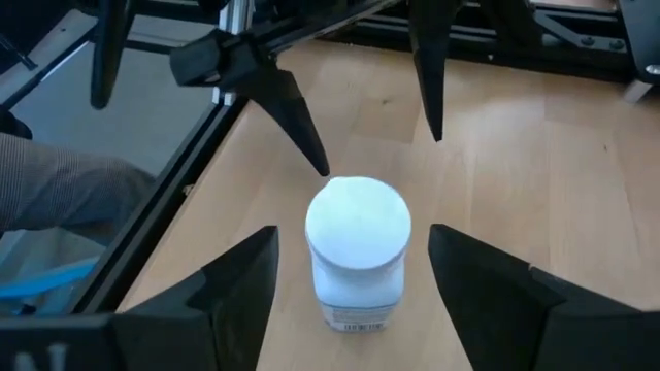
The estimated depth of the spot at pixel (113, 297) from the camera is 203mm.
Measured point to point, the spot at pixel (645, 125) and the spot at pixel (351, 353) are 266mm apart.
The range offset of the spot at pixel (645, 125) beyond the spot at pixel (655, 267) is 55mm.
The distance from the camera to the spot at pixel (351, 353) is 175mm.
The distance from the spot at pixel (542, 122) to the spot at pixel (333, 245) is 232mm.
